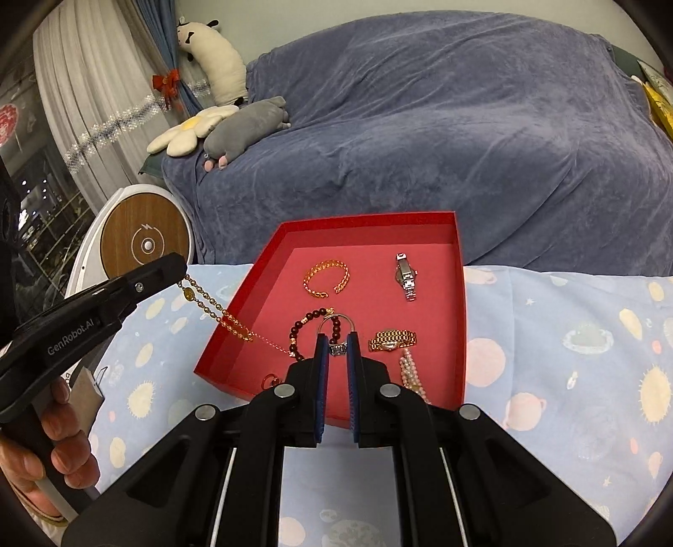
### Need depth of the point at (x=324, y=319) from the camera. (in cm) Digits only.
28.4

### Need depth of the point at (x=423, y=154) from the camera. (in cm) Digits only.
60.1

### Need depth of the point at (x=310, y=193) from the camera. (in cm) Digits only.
78.8

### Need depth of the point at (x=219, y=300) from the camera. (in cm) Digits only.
36.2

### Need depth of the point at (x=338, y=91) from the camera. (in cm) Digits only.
93.0

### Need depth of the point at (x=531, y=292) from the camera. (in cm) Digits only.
21.8

